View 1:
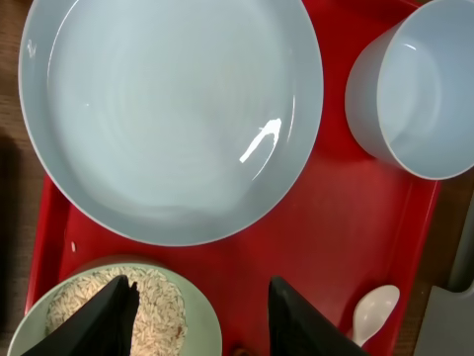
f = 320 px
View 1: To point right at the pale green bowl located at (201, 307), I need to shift 0cm right and 9cm down.
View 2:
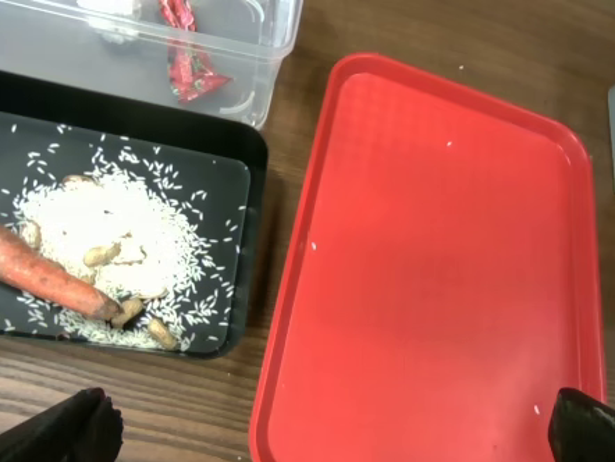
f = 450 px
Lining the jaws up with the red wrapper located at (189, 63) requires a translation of 11cm left and 5cm up.
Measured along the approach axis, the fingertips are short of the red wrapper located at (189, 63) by 29cm.
